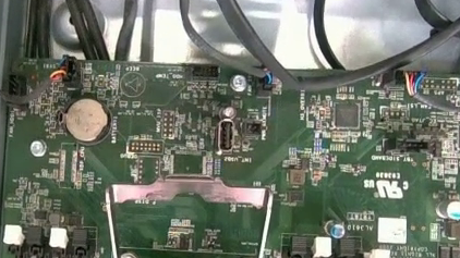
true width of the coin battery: 0.9in.
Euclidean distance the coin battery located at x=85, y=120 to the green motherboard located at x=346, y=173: 4.9in.
